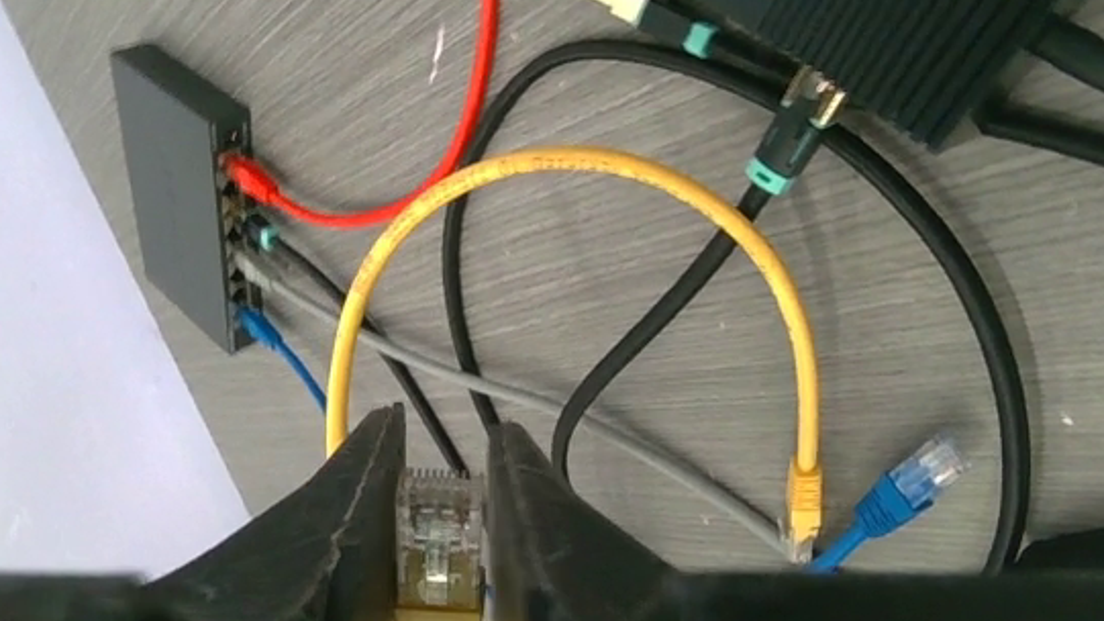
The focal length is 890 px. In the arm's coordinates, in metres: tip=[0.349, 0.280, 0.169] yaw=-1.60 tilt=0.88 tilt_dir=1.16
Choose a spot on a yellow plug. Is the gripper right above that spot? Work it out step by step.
Yellow plug: pixel (807, 479)
Going straight down, the gripper lands at: (876, 189)
Offset right in the picture ≈ 0.010 m (measured in the arm's xy plane; from this camera angle, the point appears left of the landing spot)
Offset up in the picture ≈ -0.090 m
Picture right, in the arm's axes = (cos(yaw), sin(yaw)) = (cos(-1.60), sin(-1.60)) = (-0.029, -1.000)
Picture up, in the arm's axes = (-sin(yaw), cos(yaw)) = (1.000, -0.029)
Move = offset right × picture right + offset up × picture up = 0.010 × (-0.029, -1.000) + (-0.090) × (1.000, -0.029) = (-0.090, -0.007) m
New position = tip + move = (0.349, 0.280) + (-0.090, -0.007) = (0.259, 0.273) m
Distance to move = √((-0.090)² + (-0.007)²) = 0.090 m
Lined up (within 0.02 m)? 0.090 ≥ 0.02, so no
